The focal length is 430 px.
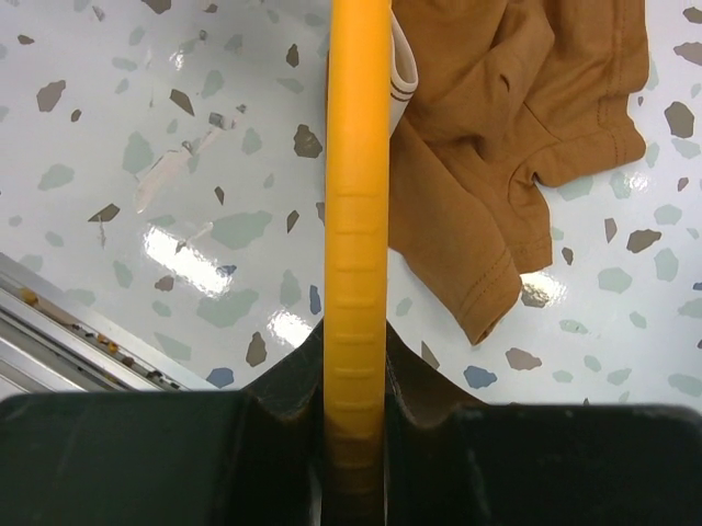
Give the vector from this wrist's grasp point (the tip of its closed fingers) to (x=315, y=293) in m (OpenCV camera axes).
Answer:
(-0.023, -0.005, 0.093)

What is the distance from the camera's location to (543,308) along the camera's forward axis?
24.4cm

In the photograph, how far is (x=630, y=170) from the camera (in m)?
0.242

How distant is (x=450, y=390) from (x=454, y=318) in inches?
6.52

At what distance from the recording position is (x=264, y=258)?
0.794 ft

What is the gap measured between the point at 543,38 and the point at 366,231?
0.663ft

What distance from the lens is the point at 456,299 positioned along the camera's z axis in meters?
0.225

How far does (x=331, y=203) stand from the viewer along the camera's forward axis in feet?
0.267

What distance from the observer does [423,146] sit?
0.225 metres

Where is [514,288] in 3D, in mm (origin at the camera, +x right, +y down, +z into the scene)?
(81, 10, 225)

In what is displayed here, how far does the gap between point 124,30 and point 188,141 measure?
7.2 centimetres

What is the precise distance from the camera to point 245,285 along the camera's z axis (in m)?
0.242

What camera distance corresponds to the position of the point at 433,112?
22.3cm

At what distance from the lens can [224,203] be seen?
24.1 cm

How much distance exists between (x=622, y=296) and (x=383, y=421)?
0.218m

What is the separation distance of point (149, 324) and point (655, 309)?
0.946 feet

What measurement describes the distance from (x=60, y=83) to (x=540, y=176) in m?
0.270

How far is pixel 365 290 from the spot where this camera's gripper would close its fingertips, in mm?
71

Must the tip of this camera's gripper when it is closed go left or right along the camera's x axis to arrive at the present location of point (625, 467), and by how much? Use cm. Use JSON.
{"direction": "right", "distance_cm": 2.0}

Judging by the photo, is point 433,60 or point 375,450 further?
point 433,60

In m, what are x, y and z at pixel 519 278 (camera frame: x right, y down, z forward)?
(0.084, 0.005, 0.228)

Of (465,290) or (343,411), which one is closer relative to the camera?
(343,411)

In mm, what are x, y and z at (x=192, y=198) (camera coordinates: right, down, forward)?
(-94, -40, 241)

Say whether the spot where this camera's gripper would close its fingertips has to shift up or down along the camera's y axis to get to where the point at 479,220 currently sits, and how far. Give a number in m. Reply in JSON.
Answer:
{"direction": "up", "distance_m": 0.044}
